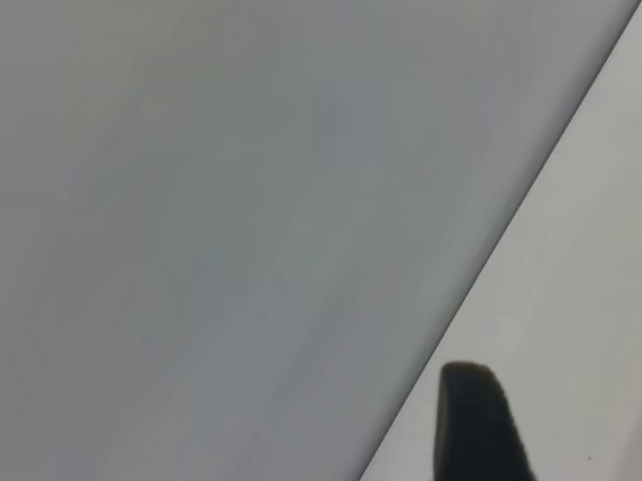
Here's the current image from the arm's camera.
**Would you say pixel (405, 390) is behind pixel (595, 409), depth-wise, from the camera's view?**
yes

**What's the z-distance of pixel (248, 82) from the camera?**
0.532 meters

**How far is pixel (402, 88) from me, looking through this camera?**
0.599 meters

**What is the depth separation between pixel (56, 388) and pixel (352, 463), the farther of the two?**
0.154 meters

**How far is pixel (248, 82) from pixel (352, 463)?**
0.345 meters

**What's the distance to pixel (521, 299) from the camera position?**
0.632 meters

